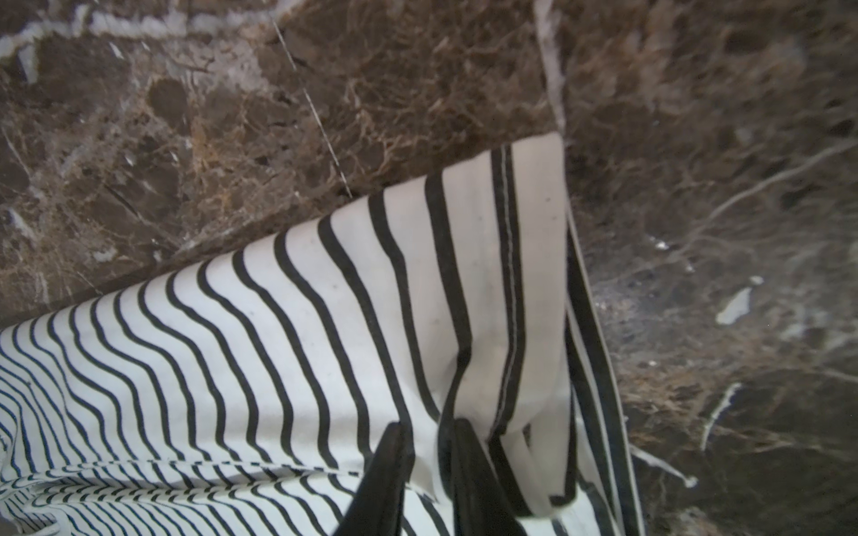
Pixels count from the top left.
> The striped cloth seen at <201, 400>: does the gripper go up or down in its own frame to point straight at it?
Down.
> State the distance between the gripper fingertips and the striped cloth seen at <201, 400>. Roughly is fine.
0.12m.
